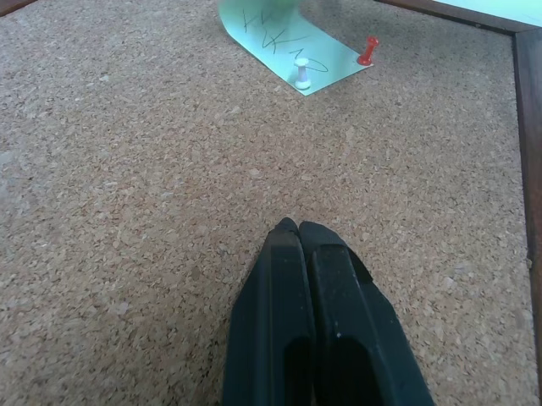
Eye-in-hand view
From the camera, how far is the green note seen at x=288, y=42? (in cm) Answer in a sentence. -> The green note seen at x=288, y=42 has a depth from the camera of 17.9 centimetres.
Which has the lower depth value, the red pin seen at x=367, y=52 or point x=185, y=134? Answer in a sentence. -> Measured from the camera, the closer of the red pin seen at x=367, y=52 and point x=185, y=134 is point x=185, y=134.
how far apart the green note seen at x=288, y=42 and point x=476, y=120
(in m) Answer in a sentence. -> Going straight from the green note seen at x=288, y=42 to point x=476, y=120 covers 0.102 metres.
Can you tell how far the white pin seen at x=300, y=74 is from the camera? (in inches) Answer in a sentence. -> The distance from the camera to the white pin seen at x=300, y=74 is 6.1 inches.
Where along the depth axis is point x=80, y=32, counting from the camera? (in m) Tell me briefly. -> The range from the camera to point x=80, y=32 is 0.168 metres.
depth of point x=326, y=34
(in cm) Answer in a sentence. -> From the viewpoint of this photo, point x=326, y=34 is 18.9 centimetres away.
